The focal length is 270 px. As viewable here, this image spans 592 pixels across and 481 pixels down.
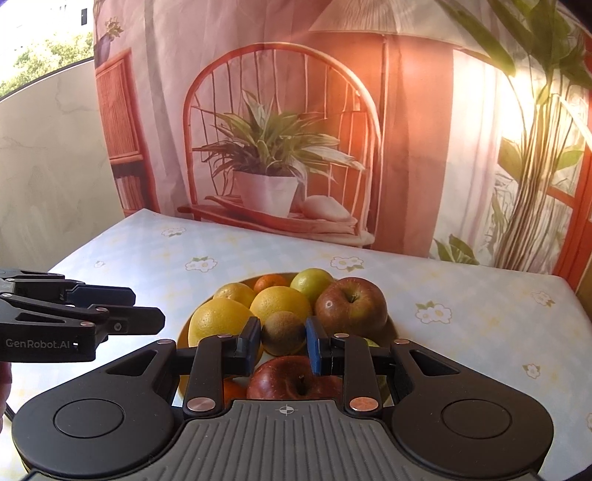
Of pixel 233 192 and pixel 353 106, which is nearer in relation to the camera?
pixel 353 106

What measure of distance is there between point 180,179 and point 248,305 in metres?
0.475

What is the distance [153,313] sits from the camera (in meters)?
0.162

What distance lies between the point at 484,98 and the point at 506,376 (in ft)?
1.250

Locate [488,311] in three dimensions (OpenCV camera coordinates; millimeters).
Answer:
(244, 63, 259)

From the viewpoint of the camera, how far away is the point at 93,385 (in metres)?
0.055

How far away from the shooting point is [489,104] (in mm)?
284

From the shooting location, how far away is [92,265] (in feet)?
1.282

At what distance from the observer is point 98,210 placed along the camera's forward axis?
86.1 centimetres

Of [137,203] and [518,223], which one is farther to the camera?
[137,203]

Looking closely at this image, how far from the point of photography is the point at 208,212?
628 mm

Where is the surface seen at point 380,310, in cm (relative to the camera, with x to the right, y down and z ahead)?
(7.8, 4.2, 21.1)

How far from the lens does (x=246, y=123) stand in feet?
1.521

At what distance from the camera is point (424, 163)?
38.7 centimetres

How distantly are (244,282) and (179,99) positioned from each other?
1.447ft

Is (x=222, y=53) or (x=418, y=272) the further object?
(x=222, y=53)

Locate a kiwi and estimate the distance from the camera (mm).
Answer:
(283, 329), 134 mm

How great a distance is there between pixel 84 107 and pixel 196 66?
0.586 meters
